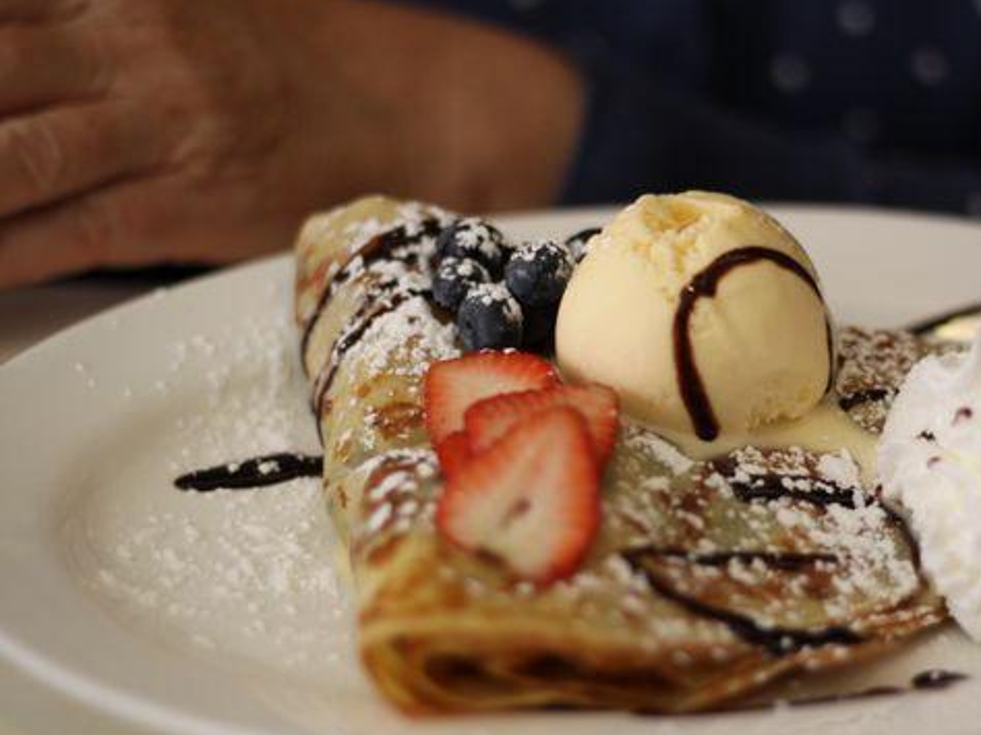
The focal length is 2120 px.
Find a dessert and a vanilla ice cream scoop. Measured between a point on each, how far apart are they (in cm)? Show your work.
Dessert: at (572, 493), depth ~ 41.5 cm
Vanilla ice cream scoop: at (698, 315), depth ~ 46.9 cm
Offset across the image ~ 4.5 cm
Depth offset = 46.9 - 41.5 = 5.4 cm
Straight-line distance = sqrt(offset across the image**2 + depth offset**2) = sqrt(4.5**2 + 5.4**2) = 7.0 cm
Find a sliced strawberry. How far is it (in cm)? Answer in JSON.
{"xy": [528, 497], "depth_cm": 41.5}
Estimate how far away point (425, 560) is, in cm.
41.1
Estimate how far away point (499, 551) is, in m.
0.41
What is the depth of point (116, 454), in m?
0.52
